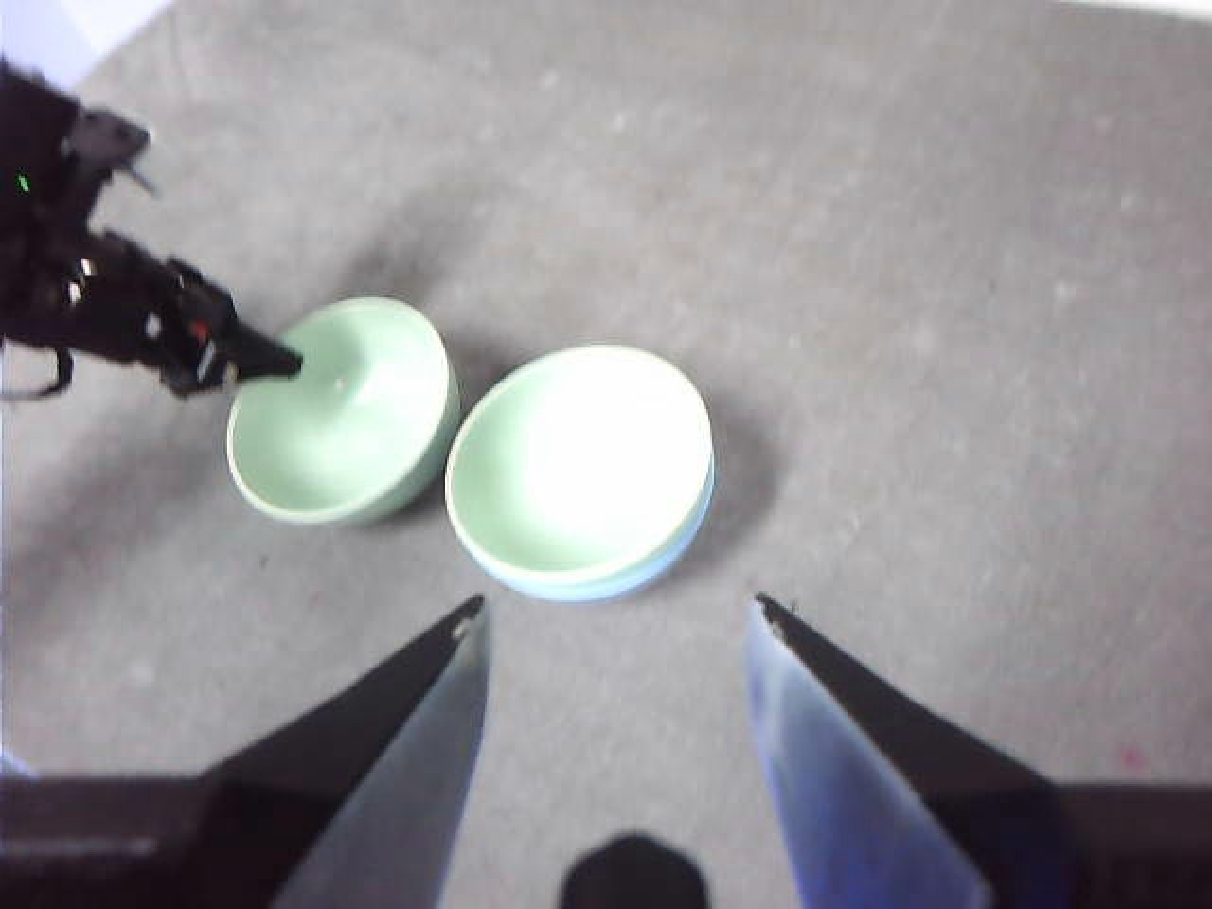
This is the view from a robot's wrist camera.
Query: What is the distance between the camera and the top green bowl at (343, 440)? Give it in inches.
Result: Looking through the camera, the top green bowl at (343, 440) is about 20.2 inches away.
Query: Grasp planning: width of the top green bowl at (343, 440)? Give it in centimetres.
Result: The estimated width of the top green bowl at (343, 440) is 12.2 centimetres.
